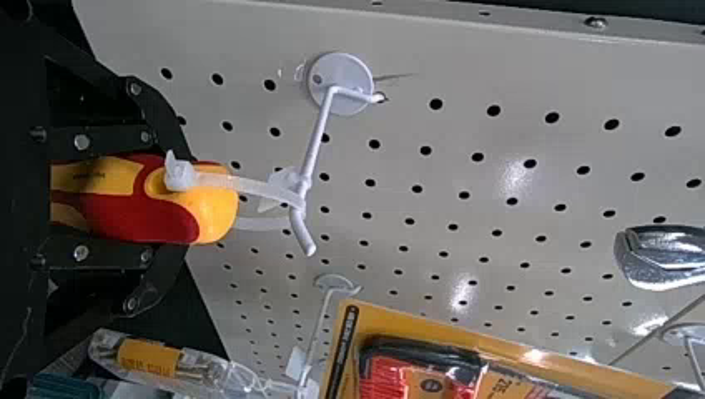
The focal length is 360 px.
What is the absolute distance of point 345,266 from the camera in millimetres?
286

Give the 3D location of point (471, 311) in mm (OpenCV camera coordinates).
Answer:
(100, 96, 304)

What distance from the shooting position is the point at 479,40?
16.0cm

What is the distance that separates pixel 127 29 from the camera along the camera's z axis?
17.9cm

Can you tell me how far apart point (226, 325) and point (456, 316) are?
9.48 inches

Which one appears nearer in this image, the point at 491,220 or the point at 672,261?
the point at 672,261

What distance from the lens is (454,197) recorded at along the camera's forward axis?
222 millimetres

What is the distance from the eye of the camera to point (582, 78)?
164mm

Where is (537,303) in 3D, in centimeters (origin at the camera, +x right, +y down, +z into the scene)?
(14.6, 8.3, 28.3)

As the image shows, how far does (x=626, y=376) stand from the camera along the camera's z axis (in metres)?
0.202

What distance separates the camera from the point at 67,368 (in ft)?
1.756

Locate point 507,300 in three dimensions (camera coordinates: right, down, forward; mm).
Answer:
(123, 81, 285)

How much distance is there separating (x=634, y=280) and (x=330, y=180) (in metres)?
0.157

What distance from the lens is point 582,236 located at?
228 mm

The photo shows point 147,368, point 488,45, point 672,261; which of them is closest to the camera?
point 672,261

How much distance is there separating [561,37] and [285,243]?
21.5 centimetres

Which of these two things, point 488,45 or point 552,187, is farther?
point 552,187

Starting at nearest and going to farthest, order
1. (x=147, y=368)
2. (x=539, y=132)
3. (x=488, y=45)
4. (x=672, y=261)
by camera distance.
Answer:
(x=672, y=261) < (x=488, y=45) < (x=539, y=132) < (x=147, y=368)

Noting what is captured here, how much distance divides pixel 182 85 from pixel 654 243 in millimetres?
222

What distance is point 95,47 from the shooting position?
0.188 m

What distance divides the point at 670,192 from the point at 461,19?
154 mm

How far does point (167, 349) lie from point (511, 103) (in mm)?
255

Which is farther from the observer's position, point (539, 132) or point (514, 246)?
point (514, 246)
